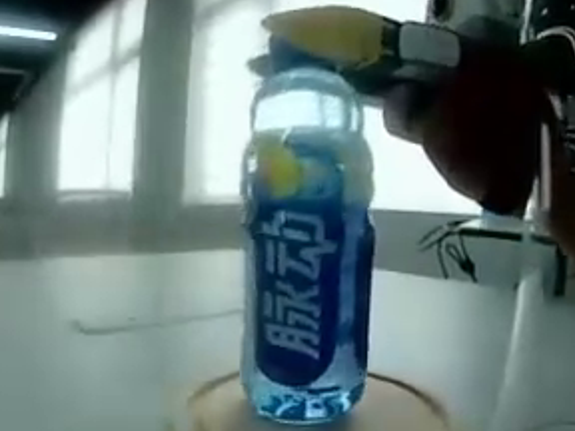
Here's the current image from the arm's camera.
What's the camera depth reading for the bottle at (306, 166) in cm? Just the number. 18.9
Is the bottle at (306, 166)'s width under 10 cm? Return a boolean. True
